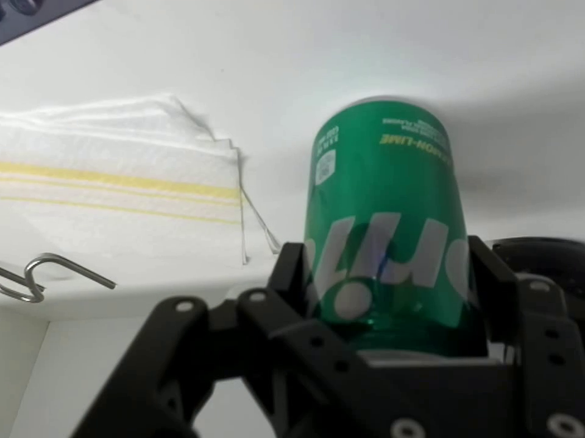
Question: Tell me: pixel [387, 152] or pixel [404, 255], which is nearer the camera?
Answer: pixel [404, 255]

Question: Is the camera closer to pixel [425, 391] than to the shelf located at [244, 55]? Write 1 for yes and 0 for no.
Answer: 1

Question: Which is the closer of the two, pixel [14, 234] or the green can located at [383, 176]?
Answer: the green can located at [383, 176]

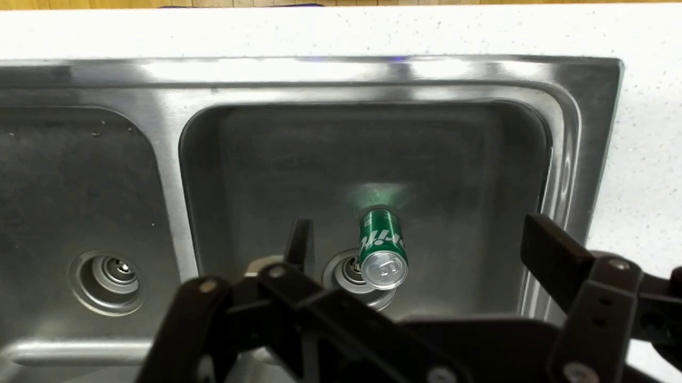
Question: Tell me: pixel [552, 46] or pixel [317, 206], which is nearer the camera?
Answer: pixel [552, 46]

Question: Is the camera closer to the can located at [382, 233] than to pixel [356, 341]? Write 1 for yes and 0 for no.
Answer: 0

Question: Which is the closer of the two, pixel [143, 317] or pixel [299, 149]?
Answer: pixel [299, 149]

